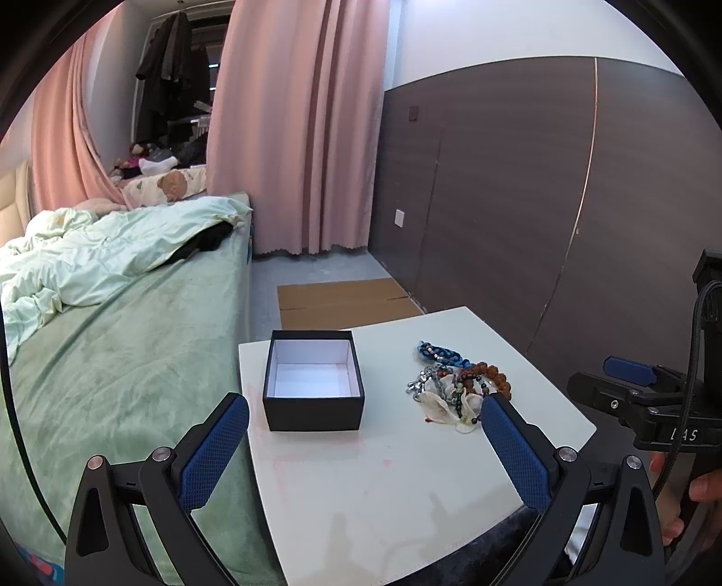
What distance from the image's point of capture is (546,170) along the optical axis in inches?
23.73

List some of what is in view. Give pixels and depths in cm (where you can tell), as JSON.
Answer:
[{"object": "dark panelled wall", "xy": [519, 203], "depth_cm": 73.4}, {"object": "bed", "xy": [118, 343]}, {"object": "white table", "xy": [370, 478], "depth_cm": 24.9}, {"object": "open black box", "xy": [312, 381], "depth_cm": 35.4}]

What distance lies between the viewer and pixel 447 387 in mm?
335

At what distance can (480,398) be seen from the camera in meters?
0.324

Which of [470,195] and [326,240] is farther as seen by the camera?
[326,240]

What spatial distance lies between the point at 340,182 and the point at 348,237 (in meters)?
0.382

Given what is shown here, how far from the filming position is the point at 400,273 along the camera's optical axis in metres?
1.551

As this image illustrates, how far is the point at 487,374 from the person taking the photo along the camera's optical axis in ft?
1.267

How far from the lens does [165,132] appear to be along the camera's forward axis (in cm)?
150.6

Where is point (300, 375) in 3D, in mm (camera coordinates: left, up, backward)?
(84, -83, -359)

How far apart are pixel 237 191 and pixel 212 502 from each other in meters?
1.662

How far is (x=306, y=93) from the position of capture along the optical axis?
118.1 cm

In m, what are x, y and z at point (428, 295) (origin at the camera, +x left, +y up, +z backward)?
(-0.313, 0.089, -1.320)

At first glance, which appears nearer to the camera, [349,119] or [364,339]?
[364,339]

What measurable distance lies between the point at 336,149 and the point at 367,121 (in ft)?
0.891

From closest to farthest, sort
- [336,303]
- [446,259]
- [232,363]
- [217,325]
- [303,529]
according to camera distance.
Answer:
[303,529] → [232,363] → [217,325] → [446,259] → [336,303]

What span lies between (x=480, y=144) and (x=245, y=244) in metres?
0.938

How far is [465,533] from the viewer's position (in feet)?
0.630
